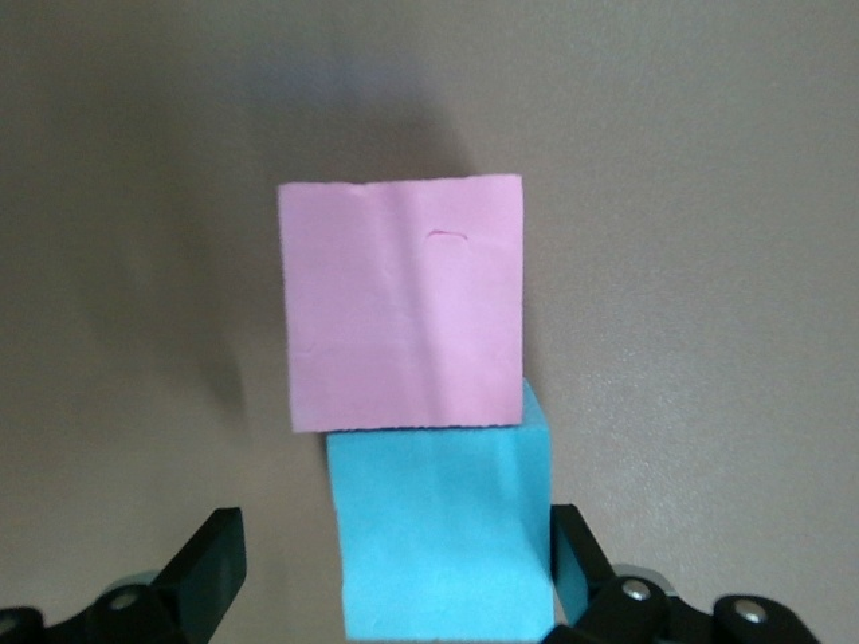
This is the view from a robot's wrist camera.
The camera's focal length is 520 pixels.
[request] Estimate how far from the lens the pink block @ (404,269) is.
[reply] The pink block @ (404,269) sits about 12.8 centimetres away.
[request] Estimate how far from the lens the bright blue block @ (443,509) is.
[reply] The bright blue block @ (443,509) sits about 13.8 centimetres away.
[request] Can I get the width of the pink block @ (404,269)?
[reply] I'd say 5.8 centimetres.
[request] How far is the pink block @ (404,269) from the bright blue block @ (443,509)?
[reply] My estimate is 6.5 centimetres.
